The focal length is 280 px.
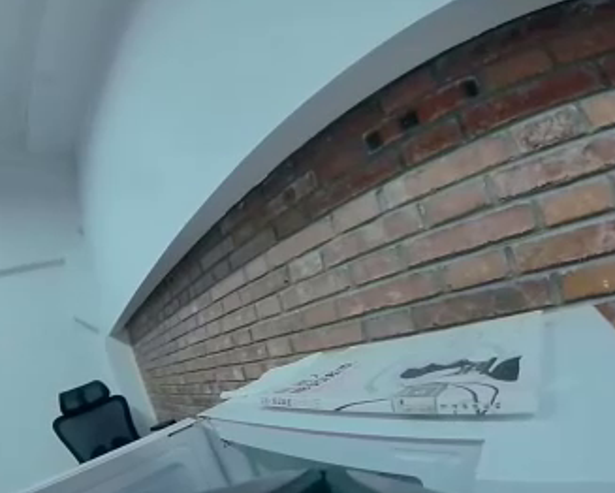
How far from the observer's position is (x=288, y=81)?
517 millimetres

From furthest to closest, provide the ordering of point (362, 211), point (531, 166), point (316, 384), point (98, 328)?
point (98, 328)
point (362, 211)
point (531, 166)
point (316, 384)

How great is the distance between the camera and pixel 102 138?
5.046 ft

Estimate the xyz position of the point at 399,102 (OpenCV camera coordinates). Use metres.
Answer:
(0.164, -0.276, 0.522)

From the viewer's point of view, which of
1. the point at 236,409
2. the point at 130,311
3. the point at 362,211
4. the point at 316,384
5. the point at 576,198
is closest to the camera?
the point at 316,384

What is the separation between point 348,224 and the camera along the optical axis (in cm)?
60.2

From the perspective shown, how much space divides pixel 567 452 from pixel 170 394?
76.91 inches

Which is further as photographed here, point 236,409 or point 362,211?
point 362,211

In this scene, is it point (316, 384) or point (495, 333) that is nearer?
point (495, 333)

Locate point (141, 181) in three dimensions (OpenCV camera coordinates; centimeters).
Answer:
(-61.9, -26.8, 104.6)

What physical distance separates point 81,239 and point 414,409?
2968 millimetres

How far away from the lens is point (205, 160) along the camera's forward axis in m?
0.709

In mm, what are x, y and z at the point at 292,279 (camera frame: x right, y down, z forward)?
(-39, 82, 724)

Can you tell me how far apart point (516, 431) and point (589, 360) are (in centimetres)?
9.0

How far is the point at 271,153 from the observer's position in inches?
24.46

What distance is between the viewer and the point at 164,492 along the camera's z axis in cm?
23.9

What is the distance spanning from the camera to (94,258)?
1948mm

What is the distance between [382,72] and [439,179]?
201 mm

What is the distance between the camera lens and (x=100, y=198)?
160.8 centimetres

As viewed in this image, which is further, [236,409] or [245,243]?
[245,243]

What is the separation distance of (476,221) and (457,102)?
207 millimetres

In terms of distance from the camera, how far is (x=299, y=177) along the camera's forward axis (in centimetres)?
69.4

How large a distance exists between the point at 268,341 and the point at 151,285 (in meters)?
0.745
